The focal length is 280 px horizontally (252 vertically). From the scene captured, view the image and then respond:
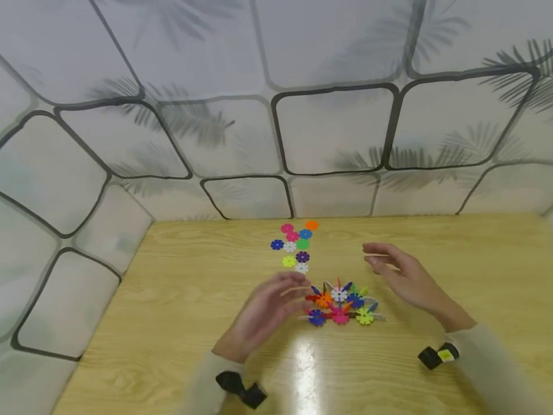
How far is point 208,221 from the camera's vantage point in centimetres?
76.0

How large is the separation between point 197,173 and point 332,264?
0.363 m

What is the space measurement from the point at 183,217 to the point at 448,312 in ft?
2.090

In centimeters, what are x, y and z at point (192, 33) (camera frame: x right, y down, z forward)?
(-10.8, -25.0, 36.1)

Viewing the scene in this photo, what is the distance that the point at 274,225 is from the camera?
2.364 feet

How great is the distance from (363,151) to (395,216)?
25.6cm

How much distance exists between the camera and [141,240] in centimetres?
72.8

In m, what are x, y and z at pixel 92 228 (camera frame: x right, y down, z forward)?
(-0.378, 0.049, 0.582)

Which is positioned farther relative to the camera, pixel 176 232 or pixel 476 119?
pixel 176 232

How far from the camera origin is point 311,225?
0.696 m

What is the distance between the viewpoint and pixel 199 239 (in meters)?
0.716

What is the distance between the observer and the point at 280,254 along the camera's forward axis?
2.149ft

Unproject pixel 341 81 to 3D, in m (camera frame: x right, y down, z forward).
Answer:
(0.093, -0.200, 0.392)

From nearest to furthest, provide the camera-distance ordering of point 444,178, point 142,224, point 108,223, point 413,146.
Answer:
point 413,146 < point 444,178 < point 108,223 < point 142,224

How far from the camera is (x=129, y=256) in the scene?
68.8cm

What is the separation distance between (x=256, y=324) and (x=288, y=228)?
1.071ft

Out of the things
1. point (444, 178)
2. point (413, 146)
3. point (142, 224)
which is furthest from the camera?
point (142, 224)

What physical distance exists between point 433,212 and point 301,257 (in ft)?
1.106

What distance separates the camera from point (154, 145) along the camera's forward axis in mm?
538

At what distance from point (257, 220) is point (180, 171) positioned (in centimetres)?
24.8

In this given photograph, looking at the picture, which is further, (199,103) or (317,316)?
(317,316)

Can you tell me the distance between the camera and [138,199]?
695 millimetres

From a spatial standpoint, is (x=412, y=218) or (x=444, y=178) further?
(x=412, y=218)
